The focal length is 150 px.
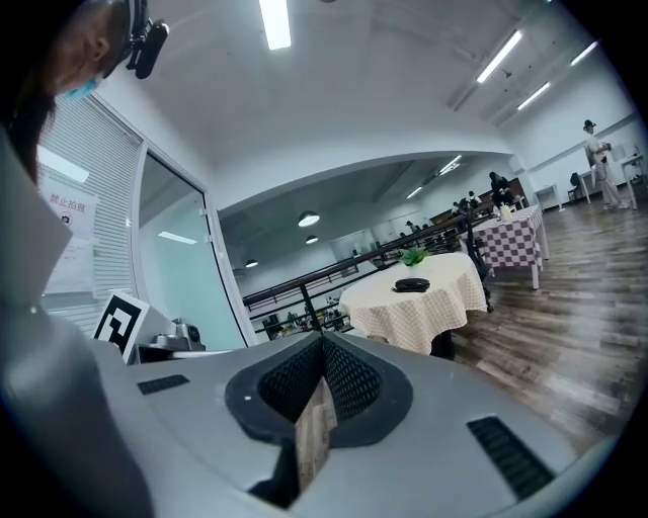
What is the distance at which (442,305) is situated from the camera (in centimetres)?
58.9

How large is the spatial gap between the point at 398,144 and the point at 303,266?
5.194 metres

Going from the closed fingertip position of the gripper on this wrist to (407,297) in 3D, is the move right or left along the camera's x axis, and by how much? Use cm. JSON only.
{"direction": "right", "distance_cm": 41.6}

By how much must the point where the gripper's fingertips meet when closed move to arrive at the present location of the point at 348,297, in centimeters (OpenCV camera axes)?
(20.4, 24.7, 98.4)

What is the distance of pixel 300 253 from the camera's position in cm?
624.5

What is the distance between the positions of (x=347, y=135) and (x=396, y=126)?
3.084ft

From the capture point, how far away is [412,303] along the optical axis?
0.625 metres

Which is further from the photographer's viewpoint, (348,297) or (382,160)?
(382,160)

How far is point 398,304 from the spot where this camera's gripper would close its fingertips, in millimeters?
687

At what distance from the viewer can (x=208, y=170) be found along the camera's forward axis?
156.5 cm

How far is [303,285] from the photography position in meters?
1.726

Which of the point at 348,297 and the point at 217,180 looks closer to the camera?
the point at 348,297

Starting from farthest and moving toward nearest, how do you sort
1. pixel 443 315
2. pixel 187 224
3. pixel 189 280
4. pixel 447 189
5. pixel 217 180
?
pixel 447 189, pixel 217 180, pixel 187 224, pixel 189 280, pixel 443 315

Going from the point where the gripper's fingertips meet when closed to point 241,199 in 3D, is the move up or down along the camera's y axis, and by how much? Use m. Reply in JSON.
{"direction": "up", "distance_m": 0.761}

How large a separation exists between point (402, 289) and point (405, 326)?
0.630 ft

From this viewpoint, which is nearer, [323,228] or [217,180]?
[217,180]

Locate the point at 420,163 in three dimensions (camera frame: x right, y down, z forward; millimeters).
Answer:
(3596, -3431, 4462)

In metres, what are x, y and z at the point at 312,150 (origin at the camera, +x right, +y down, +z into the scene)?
(-0.129, -1.425, 1.778)

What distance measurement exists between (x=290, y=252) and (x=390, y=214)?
4819 mm

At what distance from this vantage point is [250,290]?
19.809 feet

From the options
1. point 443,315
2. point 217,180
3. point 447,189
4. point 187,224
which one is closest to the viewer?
point 443,315

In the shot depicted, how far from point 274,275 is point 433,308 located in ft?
19.984

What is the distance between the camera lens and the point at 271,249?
6.241 meters

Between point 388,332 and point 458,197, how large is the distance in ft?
22.427

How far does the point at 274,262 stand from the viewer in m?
6.194

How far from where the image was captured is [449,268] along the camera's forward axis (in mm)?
752

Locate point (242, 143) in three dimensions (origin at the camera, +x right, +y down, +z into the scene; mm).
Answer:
(-1134, -1632, 1725)
